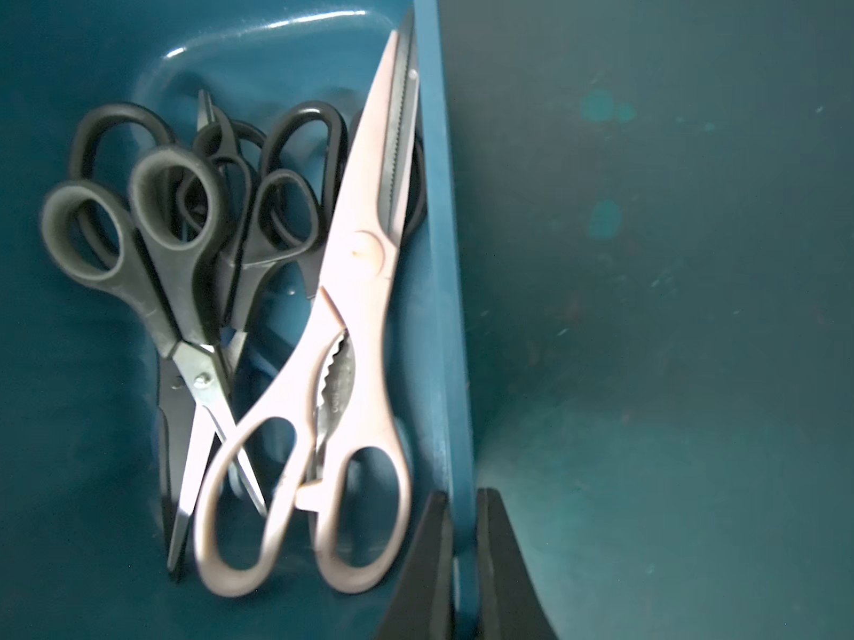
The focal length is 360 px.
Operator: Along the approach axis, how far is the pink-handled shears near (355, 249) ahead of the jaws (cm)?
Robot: 5.6
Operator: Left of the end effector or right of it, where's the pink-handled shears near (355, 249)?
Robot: left
